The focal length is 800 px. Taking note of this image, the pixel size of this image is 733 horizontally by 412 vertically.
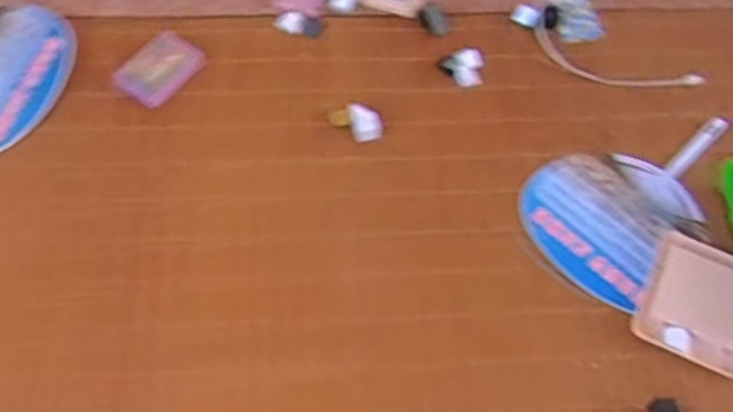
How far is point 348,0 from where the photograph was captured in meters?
1.148

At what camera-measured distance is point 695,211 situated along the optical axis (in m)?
1.003

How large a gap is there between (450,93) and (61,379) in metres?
0.613

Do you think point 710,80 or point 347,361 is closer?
point 347,361

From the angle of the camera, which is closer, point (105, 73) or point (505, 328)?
point (505, 328)

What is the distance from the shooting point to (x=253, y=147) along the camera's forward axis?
1.024 metres

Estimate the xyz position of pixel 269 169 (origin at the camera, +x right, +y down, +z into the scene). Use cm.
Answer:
(-12.4, -4.7, 101.7)

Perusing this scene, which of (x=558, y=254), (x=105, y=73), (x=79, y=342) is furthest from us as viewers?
(x=105, y=73)

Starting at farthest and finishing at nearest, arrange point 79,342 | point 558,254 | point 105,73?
point 105,73, point 558,254, point 79,342

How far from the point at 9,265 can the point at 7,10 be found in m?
0.387

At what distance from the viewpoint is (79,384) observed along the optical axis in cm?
85.4

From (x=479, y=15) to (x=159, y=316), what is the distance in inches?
24.28

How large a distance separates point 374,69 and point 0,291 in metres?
0.556

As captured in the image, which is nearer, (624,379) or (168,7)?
(624,379)

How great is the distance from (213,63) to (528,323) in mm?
539

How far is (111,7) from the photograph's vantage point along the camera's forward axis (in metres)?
1.167

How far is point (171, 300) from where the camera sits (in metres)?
0.916

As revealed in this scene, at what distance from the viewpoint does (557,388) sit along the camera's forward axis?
894 mm

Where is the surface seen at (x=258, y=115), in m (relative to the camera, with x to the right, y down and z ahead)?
(-0.142, -0.119, 1.043)

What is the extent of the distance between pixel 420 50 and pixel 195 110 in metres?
0.341

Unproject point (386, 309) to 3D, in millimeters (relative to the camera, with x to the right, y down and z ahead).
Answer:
(23, 118, 923)

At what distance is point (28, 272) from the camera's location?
2.993ft

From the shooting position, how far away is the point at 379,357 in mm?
893
